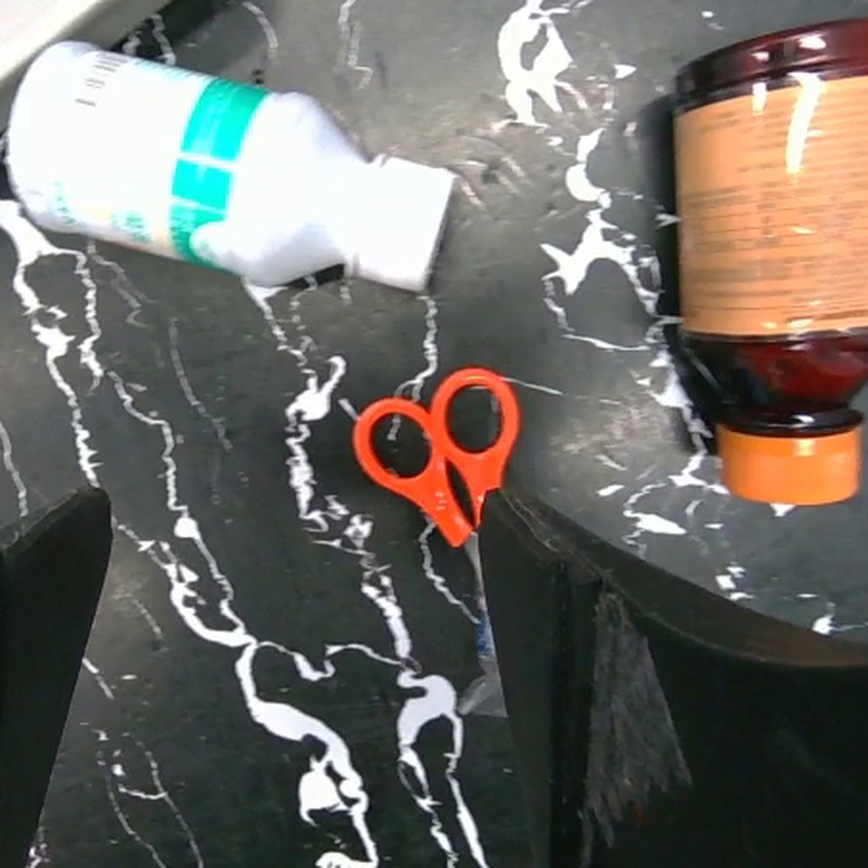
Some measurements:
**Of two statements, 'the white bottle at pixel 134,151 is left of the centre' and 'the white bottle at pixel 134,151 is right of the centre', which is false, the first or the second?**
the second

**Rotate the picture 90 degrees clockwise. Does the white bottle at pixel 134,151 end up above or below the amber bottle at pixel 794,117?**
above

**If each half of the frame held a separate inventory, which half's inventory, right or left, would contain the amber bottle at pixel 794,117?**
right

